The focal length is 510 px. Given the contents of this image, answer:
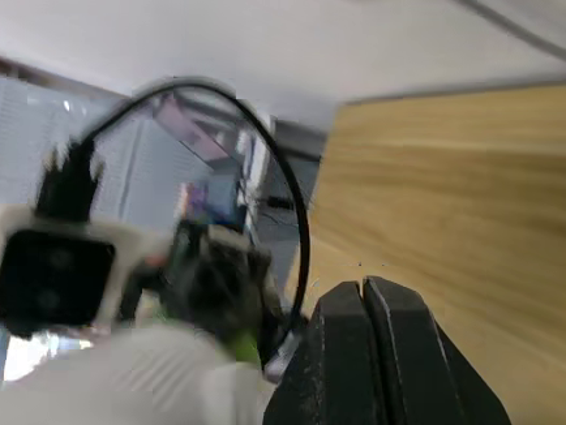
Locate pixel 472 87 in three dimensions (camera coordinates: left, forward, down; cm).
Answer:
(-17.9, 47.6, -11.7)

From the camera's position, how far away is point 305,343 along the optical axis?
0.243ft

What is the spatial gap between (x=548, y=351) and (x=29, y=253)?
0.317 m

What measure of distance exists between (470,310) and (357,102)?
37.9 cm

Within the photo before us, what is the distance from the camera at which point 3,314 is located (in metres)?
0.221

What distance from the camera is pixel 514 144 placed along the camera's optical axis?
1.332ft

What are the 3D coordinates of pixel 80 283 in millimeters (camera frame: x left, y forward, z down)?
(91, 234, 32)

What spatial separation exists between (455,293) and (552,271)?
0.096 meters

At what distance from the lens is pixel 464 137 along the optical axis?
0.465 m

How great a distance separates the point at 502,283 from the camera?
0.381m

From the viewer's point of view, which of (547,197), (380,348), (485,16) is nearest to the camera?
(380,348)

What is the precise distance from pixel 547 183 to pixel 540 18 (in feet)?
0.396

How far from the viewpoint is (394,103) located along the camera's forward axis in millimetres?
597

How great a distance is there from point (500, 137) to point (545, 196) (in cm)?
7.7

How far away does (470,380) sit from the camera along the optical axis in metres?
0.066

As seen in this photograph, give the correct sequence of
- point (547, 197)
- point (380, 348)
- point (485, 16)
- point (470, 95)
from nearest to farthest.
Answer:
point (380, 348)
point (485, 16)
point (547, 197)
point (470, 95)

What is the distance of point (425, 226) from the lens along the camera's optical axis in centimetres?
48.9

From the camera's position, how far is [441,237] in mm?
462

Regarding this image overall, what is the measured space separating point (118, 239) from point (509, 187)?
12.08 inches

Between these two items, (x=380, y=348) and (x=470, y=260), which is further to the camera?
(x=470, y=260)

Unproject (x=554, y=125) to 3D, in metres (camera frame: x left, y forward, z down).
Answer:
(-0.204, 0.372, -0.065)
